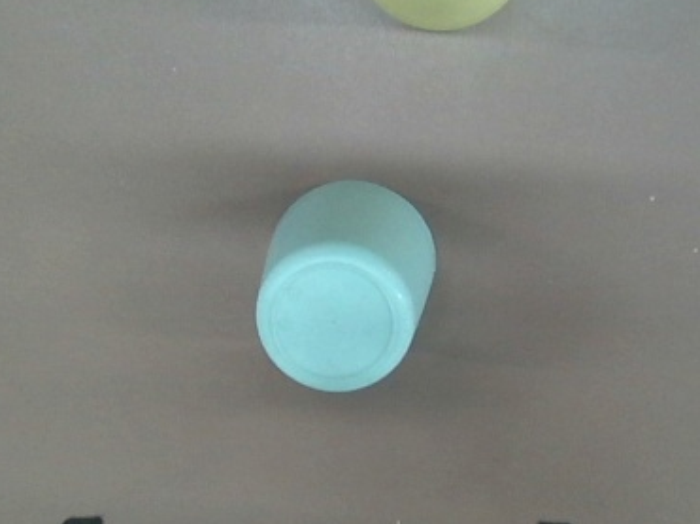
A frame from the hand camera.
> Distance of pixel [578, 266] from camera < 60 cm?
yes
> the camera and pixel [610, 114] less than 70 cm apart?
yes
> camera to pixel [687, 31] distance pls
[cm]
Pixel [687, 31] sits about 30.1 cm away.
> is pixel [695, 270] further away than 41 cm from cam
no
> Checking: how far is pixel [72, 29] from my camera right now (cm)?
It's about 31.9 cm away.
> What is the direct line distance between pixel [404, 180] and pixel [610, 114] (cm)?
Roughly 9.3 cm in a straight line.
